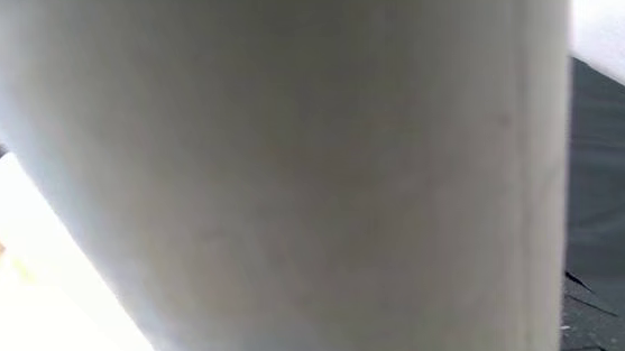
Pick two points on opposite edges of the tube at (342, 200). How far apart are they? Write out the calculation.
Actual span ~ 6.3 cm
Edges: (47, 200), (566, 200)
Apparent span = 566 - 47 = 519 px
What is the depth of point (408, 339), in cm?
5.3
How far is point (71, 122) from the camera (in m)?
0.045
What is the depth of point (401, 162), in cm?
4.5
